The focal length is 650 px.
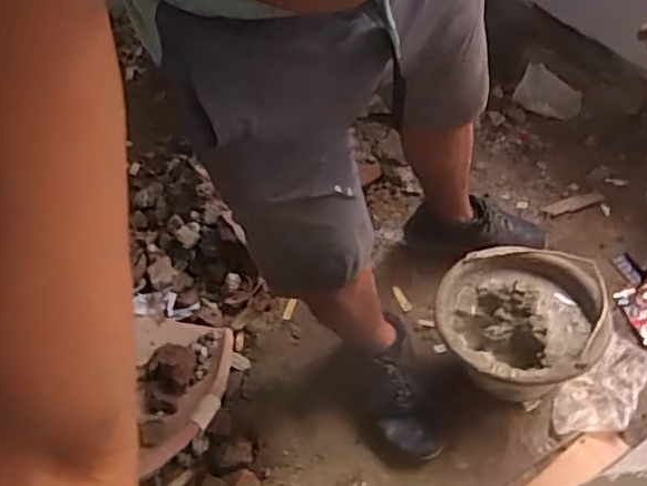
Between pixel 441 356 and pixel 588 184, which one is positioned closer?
pixel 441 356

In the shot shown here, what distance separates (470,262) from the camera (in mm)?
1072

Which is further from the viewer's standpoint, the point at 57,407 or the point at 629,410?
the point at 629,410

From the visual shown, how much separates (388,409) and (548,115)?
78.5 centimetres

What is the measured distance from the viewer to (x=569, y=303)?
1.01 m

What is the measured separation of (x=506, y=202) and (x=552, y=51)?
460mm

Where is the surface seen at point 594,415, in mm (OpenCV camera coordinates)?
(432, 275, 1031)

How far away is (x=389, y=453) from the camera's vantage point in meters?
1.03

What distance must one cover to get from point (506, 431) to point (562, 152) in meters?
0.65

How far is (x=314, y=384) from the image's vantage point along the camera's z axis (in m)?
1.13

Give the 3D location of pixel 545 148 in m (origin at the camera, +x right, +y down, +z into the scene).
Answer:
(0.490, -0.208, 1.427)

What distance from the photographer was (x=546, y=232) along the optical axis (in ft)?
4.10

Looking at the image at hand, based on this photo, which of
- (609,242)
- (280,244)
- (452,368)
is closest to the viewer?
(280,244)

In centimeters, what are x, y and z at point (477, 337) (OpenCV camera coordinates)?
(24.3, 14.9, 102.2)

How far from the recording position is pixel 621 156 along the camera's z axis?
1341mm

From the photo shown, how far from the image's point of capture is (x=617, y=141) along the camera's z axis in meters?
1.36

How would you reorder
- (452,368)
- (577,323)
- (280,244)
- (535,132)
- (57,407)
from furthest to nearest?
(535,132) > (452,368) > (577,323) > (280,244) > (57,407)

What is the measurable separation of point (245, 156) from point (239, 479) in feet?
2.19

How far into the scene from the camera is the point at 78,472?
0.26 meters

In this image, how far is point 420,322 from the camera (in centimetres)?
117.4

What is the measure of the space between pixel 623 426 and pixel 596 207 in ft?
1.46

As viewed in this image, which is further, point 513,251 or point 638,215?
point 638,215

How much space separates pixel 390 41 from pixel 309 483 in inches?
28.56
